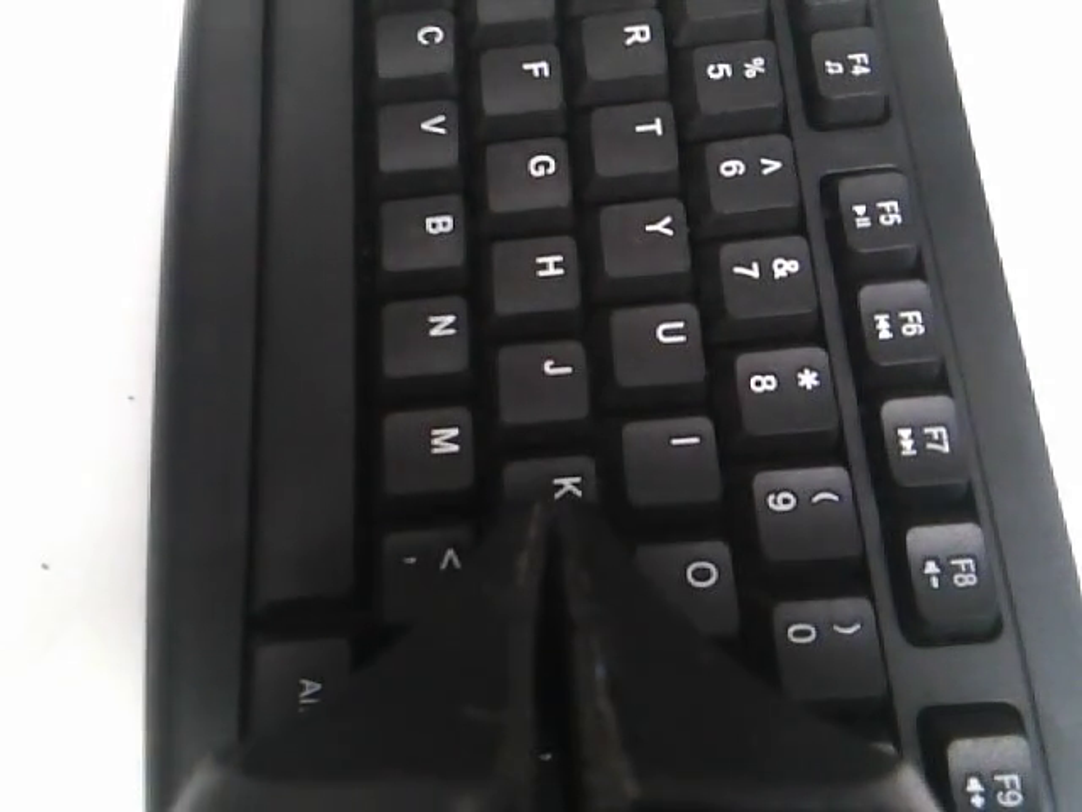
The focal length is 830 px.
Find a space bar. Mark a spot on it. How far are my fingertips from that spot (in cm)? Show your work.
Where the fingertips would meet: at (550, 606), depth ≈ 12.0 cm
Space bar: at (306, 413), depth ≈ 13.7 cm
Forward = object depth − fingertip depth = 13.7 − 12.0 = 1.7 cm
Right of the fingertips ≈ -4.0 cm
Down from the fingertips ≈ -2.7 cm
Straight-line distance = √(forward² + right² + down²) = √(1.7² + (-4.0)² + (-2.7)²) = 5.1 cm
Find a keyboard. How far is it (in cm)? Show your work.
Location: (648, 261)
Opposite edges: (158, 405), (1032, 405)
Size in the image = 1032 − 158 = 874 px
Real size ≈ 14.4 cm
Distance = focal length × real size / size in the image = 830 × 14.4 / 874 = 13.7 cm
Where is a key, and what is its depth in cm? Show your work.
Location: (633, 159)
Opposite edges: (587, 156), (677, 147)
Size in the image = √((677 − 587)² + (156 − 147)²) = 90 px
Real size ≈ 1.6 cm
Distance = focal length × real size / size in the image = 830 × 1.6 / 90 = 14.8 cm
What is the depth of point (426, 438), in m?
0.13
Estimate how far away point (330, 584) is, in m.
0.13
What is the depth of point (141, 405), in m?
0.16
